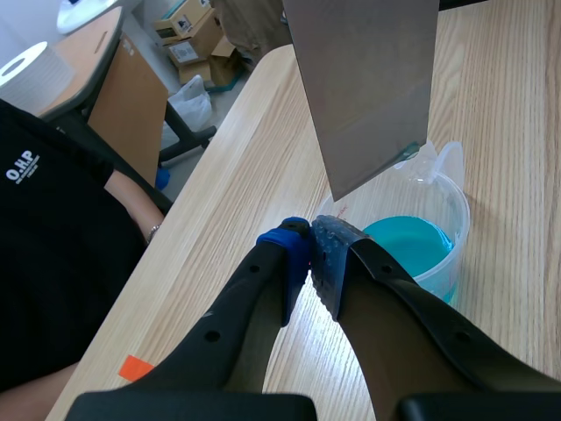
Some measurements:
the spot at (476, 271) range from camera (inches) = 10.1
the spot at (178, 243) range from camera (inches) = 16.1
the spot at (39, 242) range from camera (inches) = 19.3
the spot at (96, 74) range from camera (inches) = 39.5
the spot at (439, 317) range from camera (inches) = 2.8
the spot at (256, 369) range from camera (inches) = 3.1
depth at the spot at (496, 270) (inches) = 9.8
